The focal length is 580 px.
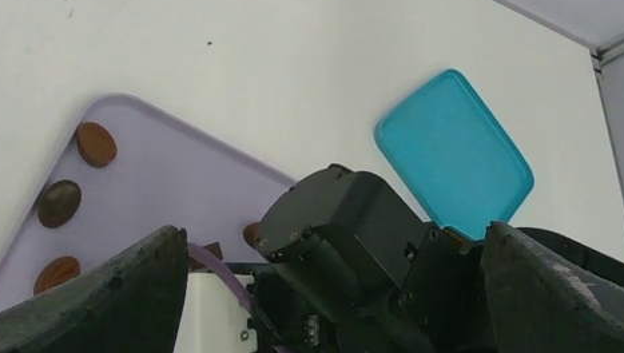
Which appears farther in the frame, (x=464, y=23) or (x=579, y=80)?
(x=579, y=80)

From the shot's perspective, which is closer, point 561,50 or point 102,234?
point 102,234

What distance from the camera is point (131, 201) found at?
0.457 metres

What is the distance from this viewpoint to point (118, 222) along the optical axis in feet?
1.461

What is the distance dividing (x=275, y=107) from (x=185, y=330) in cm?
30.2

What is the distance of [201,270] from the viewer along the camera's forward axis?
330 mm

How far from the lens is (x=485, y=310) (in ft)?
0.823

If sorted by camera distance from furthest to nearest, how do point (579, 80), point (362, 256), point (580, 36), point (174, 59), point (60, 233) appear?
point (580, 36) → point (579, 80) → point (174, 59) → point (60, 233) → point (362, 256)

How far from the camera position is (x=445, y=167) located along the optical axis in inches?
25.72

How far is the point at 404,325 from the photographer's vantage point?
251mm

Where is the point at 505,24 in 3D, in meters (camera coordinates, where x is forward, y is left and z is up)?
(0.828, -0.285, 0.223)

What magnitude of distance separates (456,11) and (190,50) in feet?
1.331

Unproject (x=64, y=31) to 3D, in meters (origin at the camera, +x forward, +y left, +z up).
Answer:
(0.479, 0.202, 0.119)

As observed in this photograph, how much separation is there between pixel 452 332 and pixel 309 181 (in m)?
0.098

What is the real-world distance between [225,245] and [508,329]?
380 millimetres

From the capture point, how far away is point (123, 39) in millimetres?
504

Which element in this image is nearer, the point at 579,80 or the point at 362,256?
the point at 362,256

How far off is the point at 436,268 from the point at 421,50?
492 millimetres

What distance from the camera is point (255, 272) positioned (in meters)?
0.354

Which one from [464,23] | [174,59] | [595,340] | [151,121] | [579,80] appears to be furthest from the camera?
[579,80]

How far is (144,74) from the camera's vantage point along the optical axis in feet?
1.649

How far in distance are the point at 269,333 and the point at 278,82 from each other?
303mm

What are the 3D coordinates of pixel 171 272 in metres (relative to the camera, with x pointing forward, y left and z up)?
(0.133, 0.032, -0.022)
